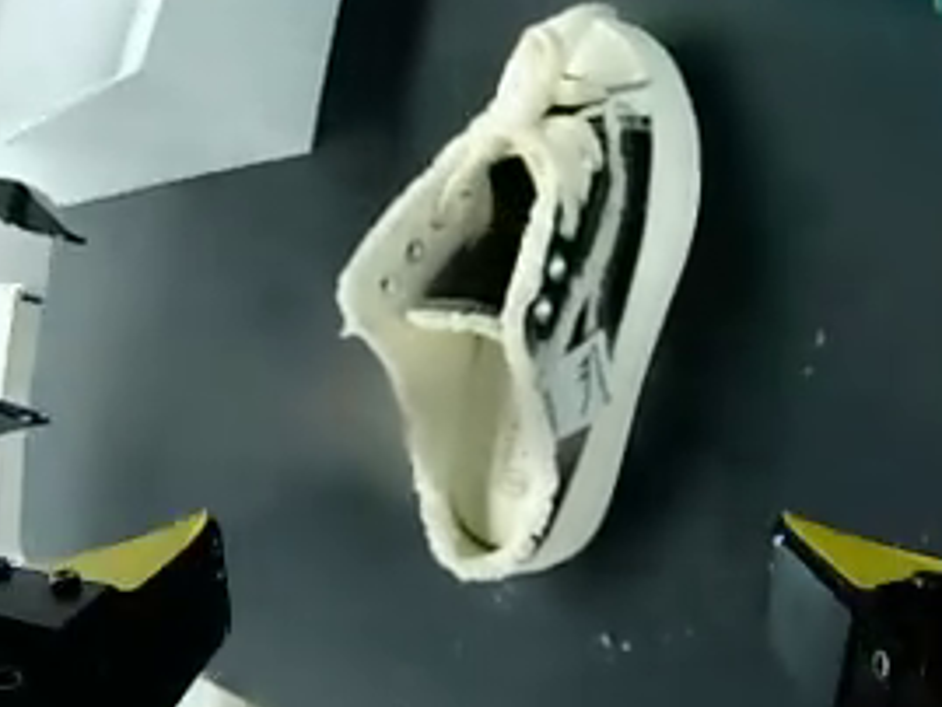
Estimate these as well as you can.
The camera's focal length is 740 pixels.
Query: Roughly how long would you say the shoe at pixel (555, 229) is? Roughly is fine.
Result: 254 mm.
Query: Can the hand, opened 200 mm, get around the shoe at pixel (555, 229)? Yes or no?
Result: Yes.
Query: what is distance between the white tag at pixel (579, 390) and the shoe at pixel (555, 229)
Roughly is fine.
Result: 65 mm.
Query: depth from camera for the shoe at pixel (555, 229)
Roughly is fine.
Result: 270 mm.
